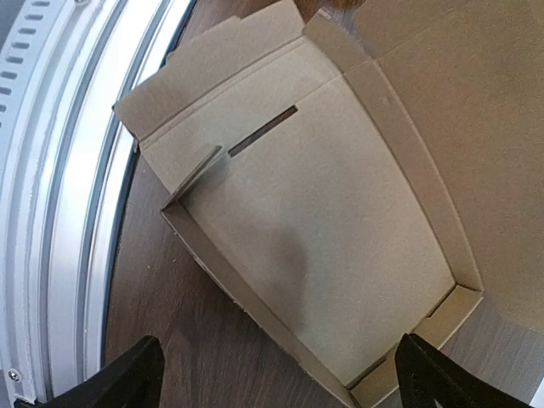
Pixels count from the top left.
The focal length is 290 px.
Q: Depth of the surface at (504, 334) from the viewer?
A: The surface at (504, 334) sits about 220 millimeters away.
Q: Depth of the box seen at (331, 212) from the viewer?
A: The box seen at (331, 212) sits about 172 millimeters away.
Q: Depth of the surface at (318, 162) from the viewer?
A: The surface at (318, 162) sits about 168 millimeters away.
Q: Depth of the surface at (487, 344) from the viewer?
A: The surface at (487, 344) sits about 214 millimeters away.
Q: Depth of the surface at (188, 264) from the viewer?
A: The surface at (188, 264) sits about 158 millimeters away.
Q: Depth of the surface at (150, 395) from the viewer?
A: The surface at (150, 395) sits about 78 millimeters away.
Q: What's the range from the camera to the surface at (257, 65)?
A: Around 156 millimeters.
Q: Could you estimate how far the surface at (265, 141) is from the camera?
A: Estimated at 161 millimeters.
